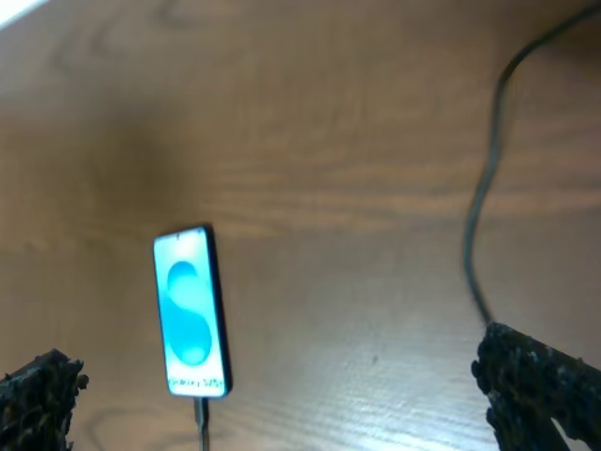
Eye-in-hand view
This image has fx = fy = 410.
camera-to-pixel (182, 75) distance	41.3 centimetres.
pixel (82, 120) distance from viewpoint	48.3 centimetres.
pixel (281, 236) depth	35.5 centimetres.
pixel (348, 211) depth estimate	33.0 centimetres.
